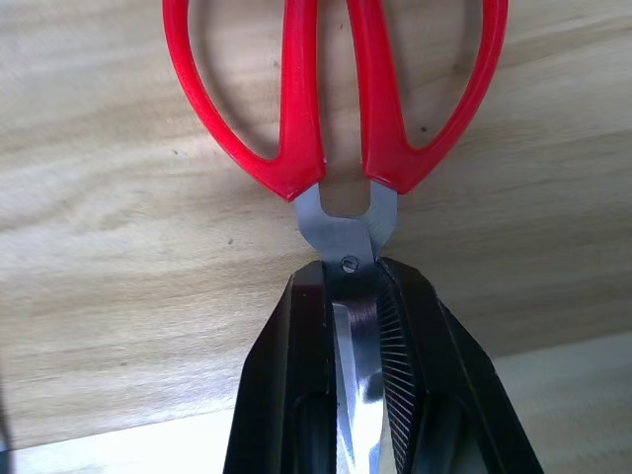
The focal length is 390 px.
> what is distance of pixel column 129, row 17 to the camera
0.115 m.
> I need the actual distance from pixel column 30, row 279 to pixel column 129, row 17, not the on-screen one.
0.083 m.
> what is distance of pixel column 30, row 279 to the camera
0.112 m.
> depth of pixel column 204, row 310
0.111 m.
> Please tell me the depth of pixel column 260, row 208 as seen from the camera.
0.113 m.
> Depth estimate for pixel column 418, row 133, please.
0.108 m.
> What's the depth to pixel column 17, row 45?
0.117 m.
